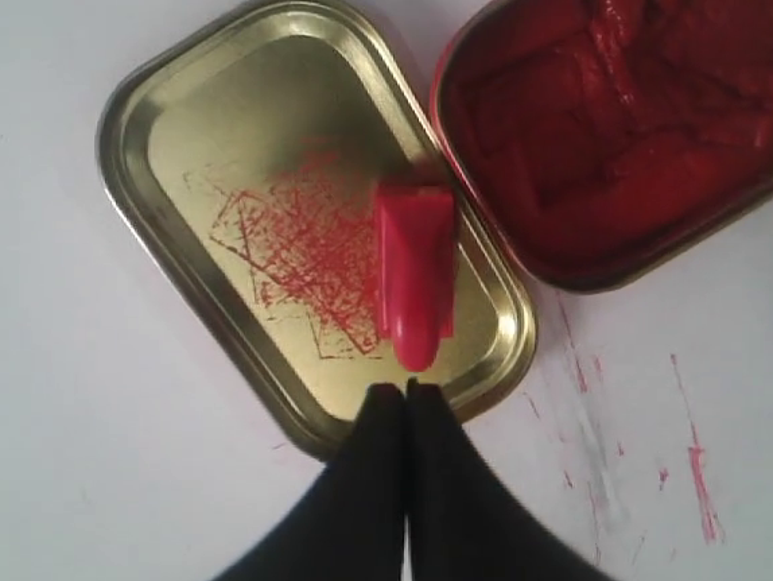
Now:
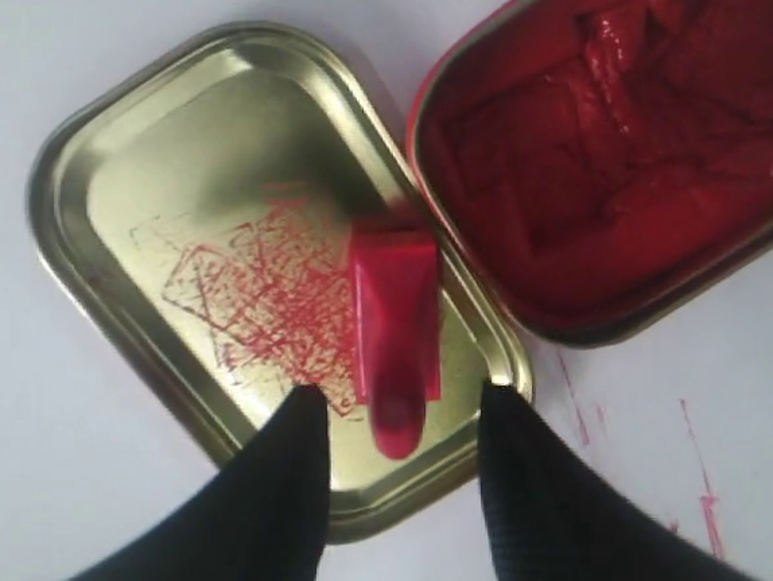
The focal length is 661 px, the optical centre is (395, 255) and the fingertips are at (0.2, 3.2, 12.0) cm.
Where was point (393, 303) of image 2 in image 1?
[414, 248]
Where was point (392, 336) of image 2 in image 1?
[412, 278]
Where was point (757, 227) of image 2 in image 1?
[743, 191]
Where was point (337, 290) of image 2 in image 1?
[363, 238]
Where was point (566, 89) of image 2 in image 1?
[572, 60]
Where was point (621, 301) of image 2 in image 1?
[618, 254]
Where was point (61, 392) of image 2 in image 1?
[118, 319]
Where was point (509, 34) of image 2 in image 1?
[522, 8]
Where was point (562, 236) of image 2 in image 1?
[566, 194]
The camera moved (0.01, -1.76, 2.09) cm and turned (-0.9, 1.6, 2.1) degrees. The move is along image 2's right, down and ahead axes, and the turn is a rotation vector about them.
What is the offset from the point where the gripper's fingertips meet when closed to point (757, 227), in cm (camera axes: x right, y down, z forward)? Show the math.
In image 1: (743, 191)
Lens distortion: small
With the camera's turn undone = (743, 191) rotated by (0.9, -1.6, -2.1) degrees = (718, 169)
Shift in y = 169 - 227 = -58 px
Pixels from centre = 169 - 255 = -86 px
Depth = (focal length * move down - pixels from centre * move ahead) / shift = (661 * (-1.76) - (-86) * 2.09) / (-58) = (-1163.36 - (-179.74)) / (-58) = -983.62 / (-58) = 17.0 cm
Right of the camera ≈ 9.2 cm
Down from the camera ≈ -0.7 cm
Offset = (right, down, depth) - fingertips = (9.2, -0.7, 17.0) - (0.2, 3.2, 12.0) = (9.0, -3.9, 5.0) cm
Is that point where the fingertips would close? no
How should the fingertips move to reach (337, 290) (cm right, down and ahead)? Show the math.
In image 1: (363, 238)
Lens distortion: small
With the camera's turn undone = (363, 238) rotated by (0.9, -1.6, -2.1) degrees = (344, 229)
Shift in y = 229 - 290 = -61 px
Pixels from centre = 229 - 255 = -26 px
Depth = (focal length * move down - pixels from centre * move ahead) / shift = (661 * (-1.76) - (-26) * 2.09) / (-61) = (-1163.36 - (-54.34)) / (-61) = -1109.02 / (-61) = 18.2 cm
Right of the camera = (x - centre x) * depth / focal length = (337 - 395) * 18.2 / 661 = -1.6 cm
Down from the camera = (y - centre y) * depth / focal length = (290 - 255) * 18.2 / 661 = 1.0 cm
Offset = (right, down, depth) - fingertips = (-1.6, 1.0, 18.2) - (0.2, 3.2, 12.0) = (-1.8, -2.2, 6.2) cm
Is that point where the fingertips would close? no
